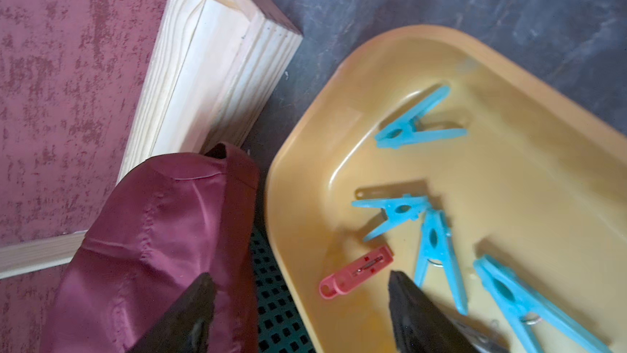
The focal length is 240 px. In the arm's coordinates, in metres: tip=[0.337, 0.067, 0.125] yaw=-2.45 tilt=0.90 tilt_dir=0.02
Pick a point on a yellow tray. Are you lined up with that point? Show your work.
Yellow tray: at (520, 199)
Where the gripper would land, going straight down: (409, 231)
Gap right in the image ≈ 0.059 m
Gap up in the image ≈ 0.027 m
Image right, in the arm's axes = (cos(yaw), sin(yaw)) = (cos(-2.45), sin(-2.45)) = (-0.770, -0.638)
Image up, in the arm's axes = (-sin(yaw), cos(yaw)) = (0.638, -0.770)
Move = gap right × image right + gap up × image up = 0.059 × (-0.770, -0.638) + 0.027 × (0.638, -0.770) = (-0.028, -0.058) m
Target = tip + move = (0.337, 0.067) + (-0.028, -0.058) = (0.309, 0.009) m
Distance to move = √((-0.028)² + (-0.058)²) = 0.064 m
Lined up (within 0.02 m)? 0.064 ≥ 0.02, so no
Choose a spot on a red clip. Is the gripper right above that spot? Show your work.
Red clip: at (355, 270)
Where the gripper would land, going straight down: (409, 231)
Gap right in the image ≈ -0.020 m
Gap up in the image ≈ -0.021 m
Image right, in the arm's axes = (cos(yaw), sin(yaw)) = (cos(-2.45), sin(-2.45)) = (-0.770, -0.638)
Image up, in the arm's axes = (-sin(yaw), cos(yaw)) = (0.638, -0.770)
Move = gap right × image right + gap up × image up = -0.020 × (-0.770, -0.638) + (-0.021) × (0.638, -0.770) = (0.002, 0.029) m
Target = tip + move = (0.337, 0.067) + (0.002, 0.029) = (0.339, 0.096) m
Distance to move = √(0.002² + 0.029²) = 0.029 m
Lined up (within 0.02 m)? 0.029 ≥ 0.02, so no
